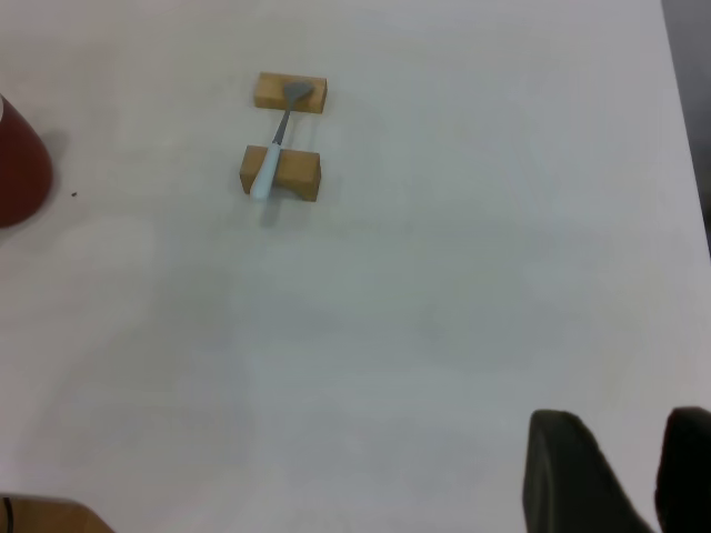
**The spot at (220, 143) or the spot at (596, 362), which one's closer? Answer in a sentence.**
Comparing the spot at (596, 362) and the spot at (220, 143), the smaller distance from the camera belongs to the spot at (596, 362).

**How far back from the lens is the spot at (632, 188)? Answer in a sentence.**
From the viewpoint of this photo, the spot at (632, 188) is 57.0 cm away.

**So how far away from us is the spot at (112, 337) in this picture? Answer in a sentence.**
From where the picture was taken, the spot at (112, 337) is about 51.0 cm away.

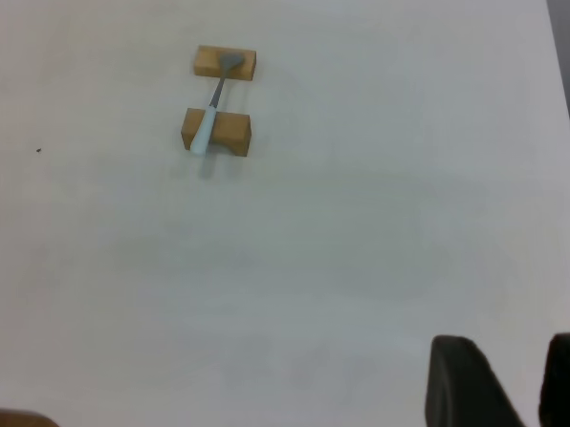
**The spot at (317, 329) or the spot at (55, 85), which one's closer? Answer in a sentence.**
Comparing the spot at (55, 85) and the spot at (317, 329), the smaller distance from the camera belongs to the spot at (317, 329).

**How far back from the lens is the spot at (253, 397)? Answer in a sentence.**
From the viewpoint of this photo, the spot at (253, 397) is 45.5 cm away.

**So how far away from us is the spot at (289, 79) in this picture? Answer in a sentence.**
From where the picture was taken, the spot at (289, 79) is about 61.7 cm away.

